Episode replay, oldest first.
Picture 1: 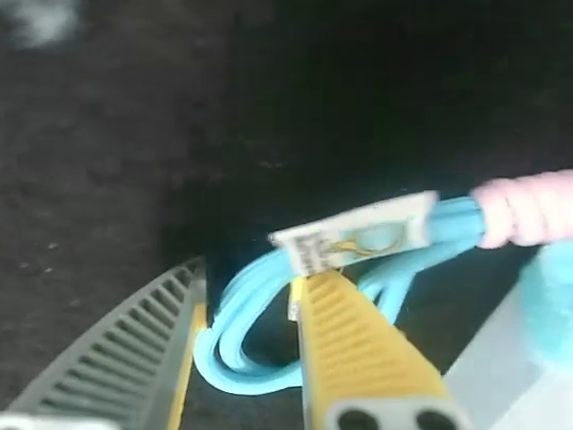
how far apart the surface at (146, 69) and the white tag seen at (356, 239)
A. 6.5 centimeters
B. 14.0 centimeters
A.
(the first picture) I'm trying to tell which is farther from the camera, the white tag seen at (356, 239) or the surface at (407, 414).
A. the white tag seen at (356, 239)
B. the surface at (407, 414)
A.
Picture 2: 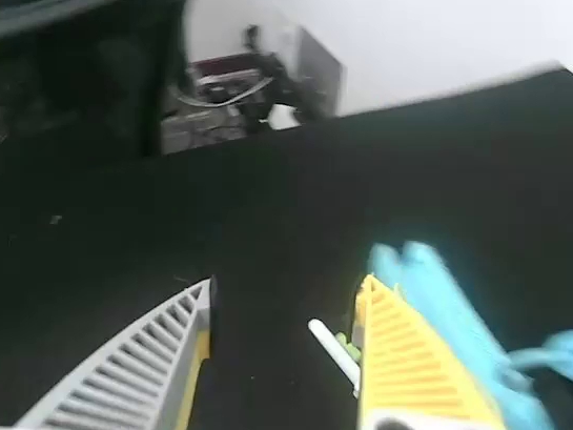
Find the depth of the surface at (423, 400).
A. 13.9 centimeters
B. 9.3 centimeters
B.
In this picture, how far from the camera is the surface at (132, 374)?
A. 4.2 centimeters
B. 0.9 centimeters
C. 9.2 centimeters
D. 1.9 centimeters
C.
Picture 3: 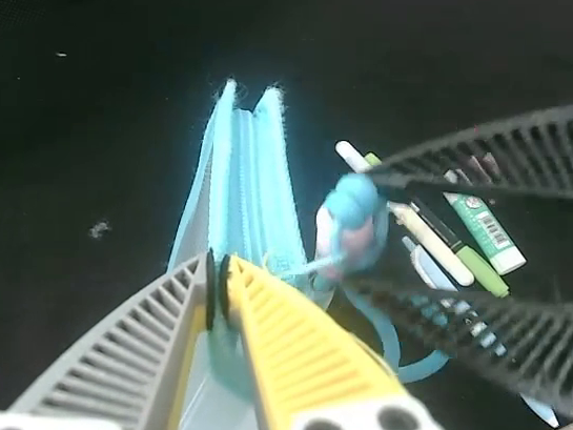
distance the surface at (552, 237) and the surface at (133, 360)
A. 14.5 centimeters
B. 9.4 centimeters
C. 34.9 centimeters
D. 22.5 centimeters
C.
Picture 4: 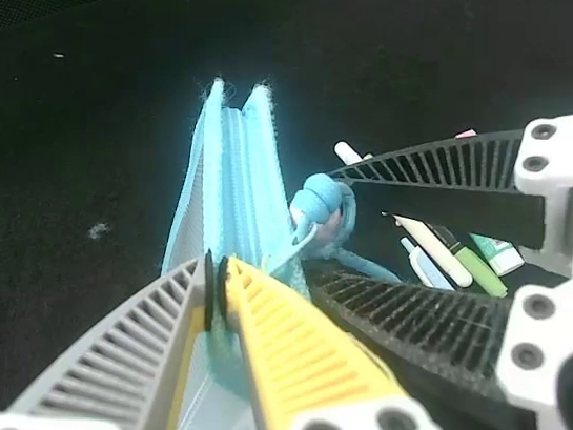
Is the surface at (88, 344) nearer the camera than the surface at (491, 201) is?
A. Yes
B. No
A.
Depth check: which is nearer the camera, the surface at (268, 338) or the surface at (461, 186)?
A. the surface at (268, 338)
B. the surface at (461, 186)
A.
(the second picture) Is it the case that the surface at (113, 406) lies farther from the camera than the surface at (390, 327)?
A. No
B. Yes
A.
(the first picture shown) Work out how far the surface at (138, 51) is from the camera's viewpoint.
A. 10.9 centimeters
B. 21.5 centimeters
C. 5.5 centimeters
A.
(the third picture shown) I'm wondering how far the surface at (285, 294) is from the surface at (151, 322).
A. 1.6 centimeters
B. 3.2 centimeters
B.
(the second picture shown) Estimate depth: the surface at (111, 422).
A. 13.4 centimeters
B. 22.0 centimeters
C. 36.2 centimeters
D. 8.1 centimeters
D.
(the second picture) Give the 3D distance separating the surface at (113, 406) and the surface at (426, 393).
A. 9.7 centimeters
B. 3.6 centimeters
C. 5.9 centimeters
C.
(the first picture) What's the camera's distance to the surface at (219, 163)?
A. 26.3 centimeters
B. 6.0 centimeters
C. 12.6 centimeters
C.
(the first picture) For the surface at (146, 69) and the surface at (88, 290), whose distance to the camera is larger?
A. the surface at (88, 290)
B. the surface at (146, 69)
A.
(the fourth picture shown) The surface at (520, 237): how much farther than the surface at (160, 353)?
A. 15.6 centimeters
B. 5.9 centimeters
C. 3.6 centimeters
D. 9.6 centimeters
B.
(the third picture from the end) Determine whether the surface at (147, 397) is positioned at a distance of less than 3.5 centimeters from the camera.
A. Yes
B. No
B.
